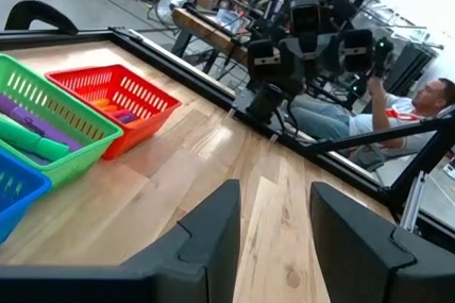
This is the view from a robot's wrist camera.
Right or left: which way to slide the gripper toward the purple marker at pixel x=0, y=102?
Left.
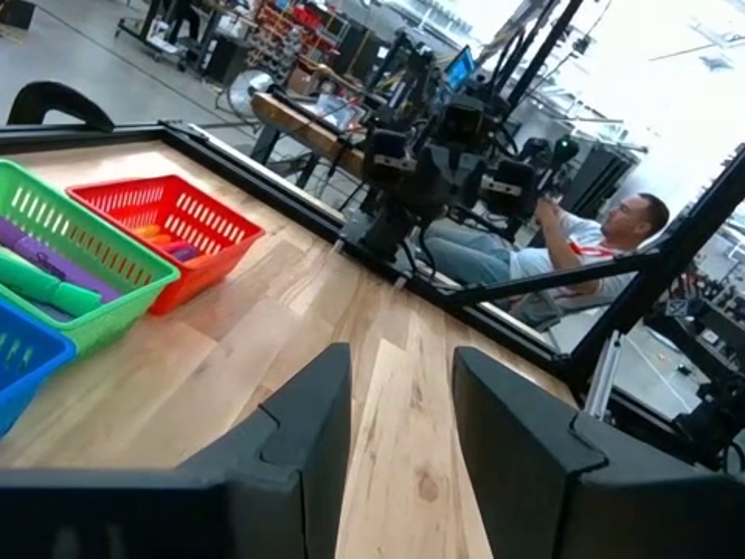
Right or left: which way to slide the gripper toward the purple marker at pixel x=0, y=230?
Left.
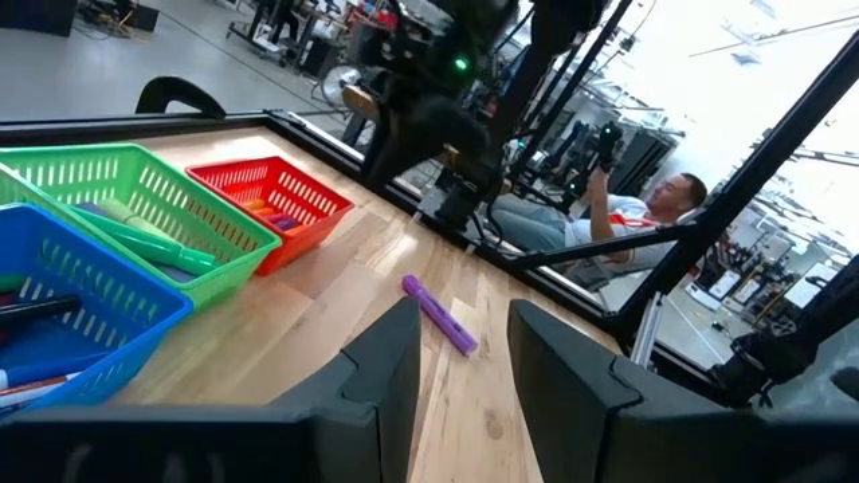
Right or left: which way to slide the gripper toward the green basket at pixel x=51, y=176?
Left.
